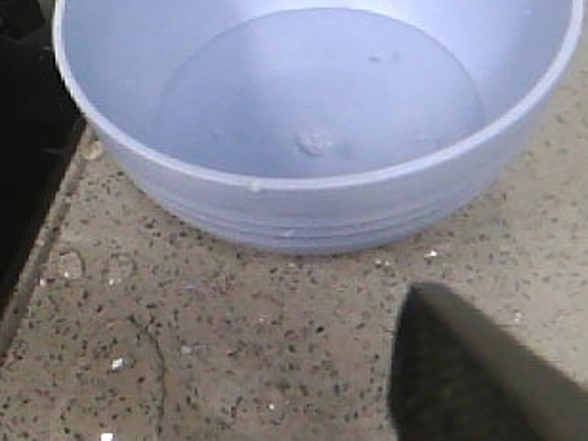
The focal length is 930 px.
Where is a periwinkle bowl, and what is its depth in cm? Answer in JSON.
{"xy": [321, 33], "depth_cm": 33.6}
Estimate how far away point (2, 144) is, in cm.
34.2
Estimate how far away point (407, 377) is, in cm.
10.8
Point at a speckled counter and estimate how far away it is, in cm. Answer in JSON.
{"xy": [264, 394], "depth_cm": 26.2}
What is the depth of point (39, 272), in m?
0.30
